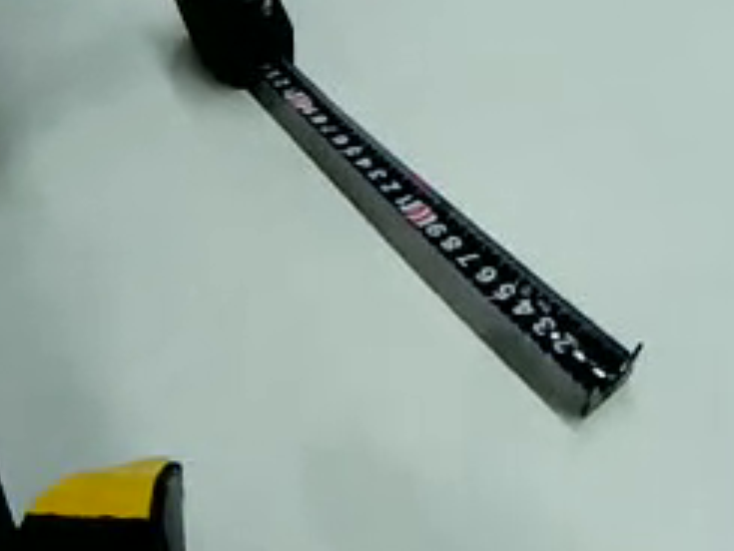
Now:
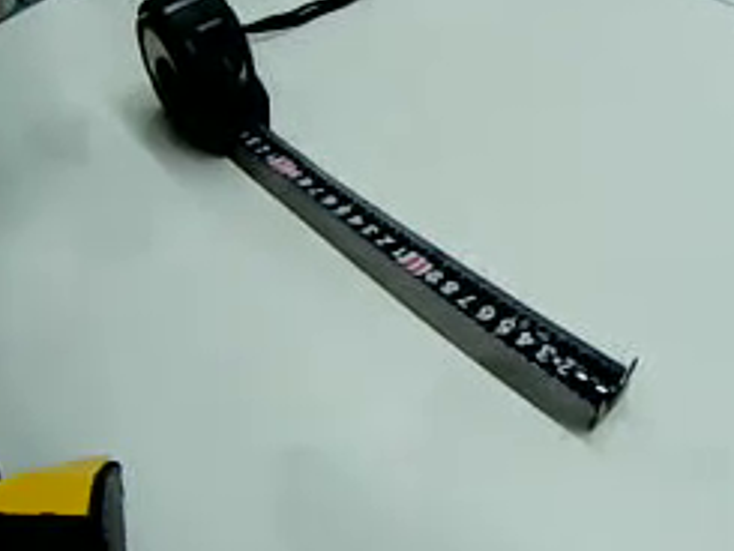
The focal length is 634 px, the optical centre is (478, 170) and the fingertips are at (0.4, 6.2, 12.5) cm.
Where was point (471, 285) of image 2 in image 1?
[475, 242]
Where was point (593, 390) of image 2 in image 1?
[590, 373]
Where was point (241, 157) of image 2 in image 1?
[260, 90]
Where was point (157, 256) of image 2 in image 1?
[162, 187]
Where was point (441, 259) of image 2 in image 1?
[446, 209]
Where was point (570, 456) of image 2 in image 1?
[565, 444]
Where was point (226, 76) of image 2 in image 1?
[248, 5]
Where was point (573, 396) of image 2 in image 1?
[567, 378]
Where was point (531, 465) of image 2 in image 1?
[527, 452]
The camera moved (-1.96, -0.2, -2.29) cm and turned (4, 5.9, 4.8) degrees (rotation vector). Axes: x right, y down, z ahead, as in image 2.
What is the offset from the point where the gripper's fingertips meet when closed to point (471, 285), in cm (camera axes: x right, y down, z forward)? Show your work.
Match in image 1: (475, 242)
Lens distortion: small
Without the rotation = (475, 242) rotated by (-4, -5.9, -4.8) degrees = (417, 291)
Shift in x = 417 - 471 = -54 px
Pixels from centre = 417 - 478 = -61 px
Depth = (focal length * move right - pixels from centre * move ahead) / shift = (634 * (-1.96) - (-61) * (-2.29)) / (-54) = (-1242.64 - 139.69) / (-54) = -1382.33 / (-54) = 25.6 cm
Right of the camera = (x - centre x) * depth / focal length = (471 - 478) * 25.6 / 634 = -0.3 cm
Down from the camera = (y - centre y) * depth / focal length = (285 - 170) * 25.6 / 634 = 4.6 cm
From the fingertips = (right, down, depth) - fingertips = (-0.3, 4.6, 25.6) - (0.4, 6.2, 12.5) = (-0.7, -1.6, 13.1) cm
Between the fingers? no
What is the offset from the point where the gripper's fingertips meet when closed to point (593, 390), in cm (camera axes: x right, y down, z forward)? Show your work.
Match in image 1: (590, 373)
Lens distortion: small
Without the rotation = (590, 373) rotated by (-4, -5.9, -4.8) degrees = (544, 412)
Shift in x = 544 - 593 = -49 px
Pixels from centre = 544 - 478 = 66 px
Depth = (focal length * move right - pixels from centre * move ahead) / shift = (634 * (-1.96) - 66 * (-2.29)) / (-49) = (-1242.64 - (-151.14)) / (-49) = -1091.5 / (-49) = 22.3 cm
Right of the camera: about 4.2 cm
Down from the camera: about 8.1 cm
From the fingertips = (right, down, depth) - fingertips = (4.2, 8.1, 22.3) - (0.4, 6.2, 12.5) = (3.8, 1.9, 9.8) cm
Between the fingers? no
